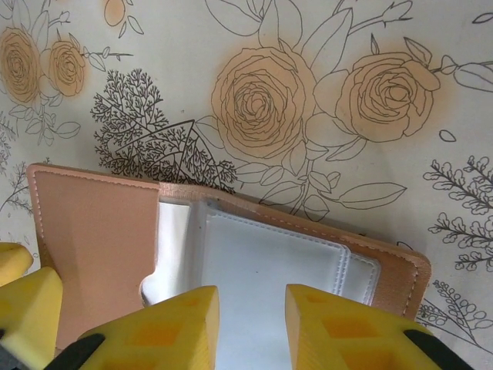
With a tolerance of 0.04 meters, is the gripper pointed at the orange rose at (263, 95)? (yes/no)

No

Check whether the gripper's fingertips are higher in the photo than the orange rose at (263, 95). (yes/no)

No.

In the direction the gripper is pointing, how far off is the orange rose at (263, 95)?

Something like 4.0 centimeters.

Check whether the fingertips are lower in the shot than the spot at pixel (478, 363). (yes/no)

No.

